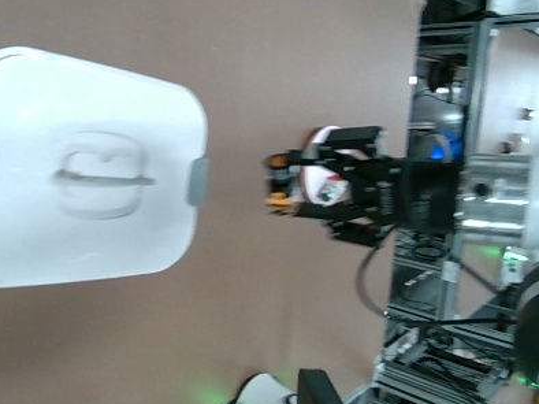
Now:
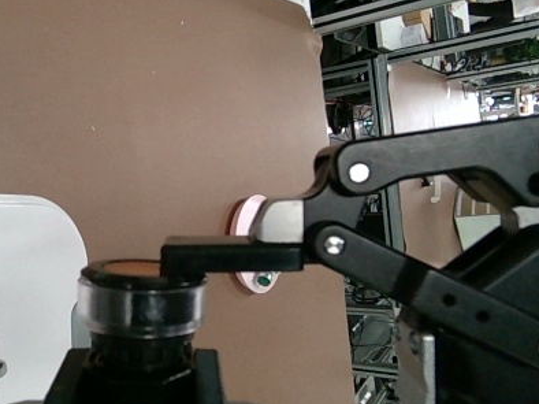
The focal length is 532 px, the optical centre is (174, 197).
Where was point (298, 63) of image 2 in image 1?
[397, 17]
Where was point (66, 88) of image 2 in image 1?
[201, 15]
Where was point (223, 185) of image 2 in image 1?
[308, 112]
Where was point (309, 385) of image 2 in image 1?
[347, 294]
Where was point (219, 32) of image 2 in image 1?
out of view
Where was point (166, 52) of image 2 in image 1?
out of view
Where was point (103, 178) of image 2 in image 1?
[216, 88]
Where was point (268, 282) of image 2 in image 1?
[329, 199]
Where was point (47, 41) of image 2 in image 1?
out of view
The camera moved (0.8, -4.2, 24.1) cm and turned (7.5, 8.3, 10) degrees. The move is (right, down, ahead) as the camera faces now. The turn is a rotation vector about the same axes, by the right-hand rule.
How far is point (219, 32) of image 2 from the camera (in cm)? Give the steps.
In image 1: out of view, so can't triangulate
Estimated depth ≈ 95.8 cm
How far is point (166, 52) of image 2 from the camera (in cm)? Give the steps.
In image 1: out of view, so can't triangulate
Estimated depth ≈ 82.6 cm
